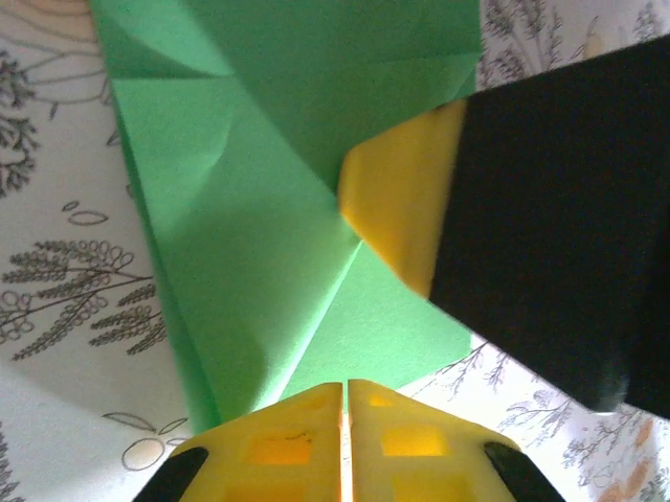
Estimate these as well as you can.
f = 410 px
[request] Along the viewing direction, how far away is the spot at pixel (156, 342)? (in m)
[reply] 0.088 m
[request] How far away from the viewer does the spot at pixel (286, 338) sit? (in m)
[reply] 0.104 m
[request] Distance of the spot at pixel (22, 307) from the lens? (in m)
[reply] 0.074 m
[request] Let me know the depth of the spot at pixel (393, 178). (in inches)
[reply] 3.1 in
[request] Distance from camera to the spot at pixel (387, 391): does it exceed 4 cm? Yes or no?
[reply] yes
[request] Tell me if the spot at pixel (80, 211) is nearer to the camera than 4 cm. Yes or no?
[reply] no
